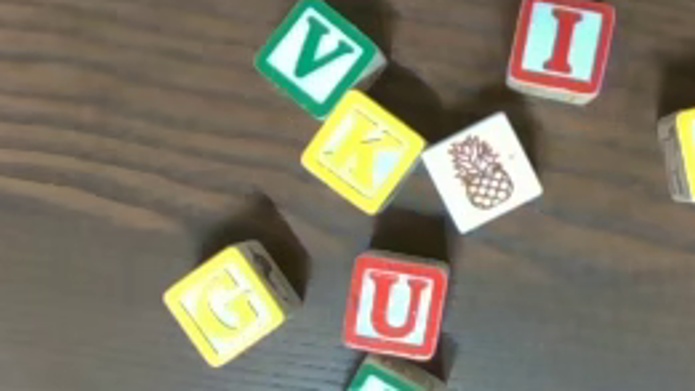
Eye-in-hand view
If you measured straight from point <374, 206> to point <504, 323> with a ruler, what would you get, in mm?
about 68 mm

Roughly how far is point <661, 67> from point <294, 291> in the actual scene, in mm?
about 152 mm

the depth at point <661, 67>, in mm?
about 295 mm

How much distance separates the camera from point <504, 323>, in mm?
about 305 mm

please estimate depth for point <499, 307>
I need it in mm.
about 305 mm

